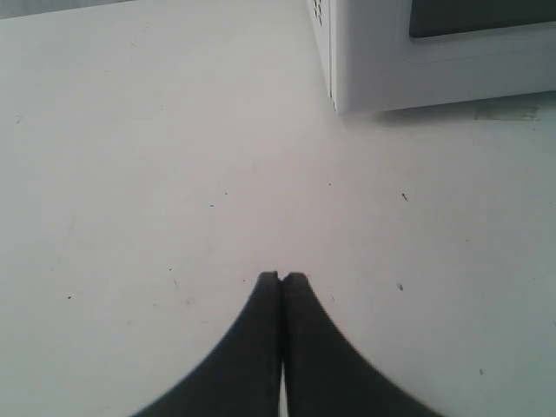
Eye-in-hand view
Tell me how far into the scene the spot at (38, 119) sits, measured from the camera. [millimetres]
430

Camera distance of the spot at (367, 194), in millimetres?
310

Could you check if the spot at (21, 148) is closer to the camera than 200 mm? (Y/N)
N.

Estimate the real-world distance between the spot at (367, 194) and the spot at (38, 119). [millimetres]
333

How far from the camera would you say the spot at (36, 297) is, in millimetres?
270

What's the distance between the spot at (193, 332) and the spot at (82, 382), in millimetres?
61

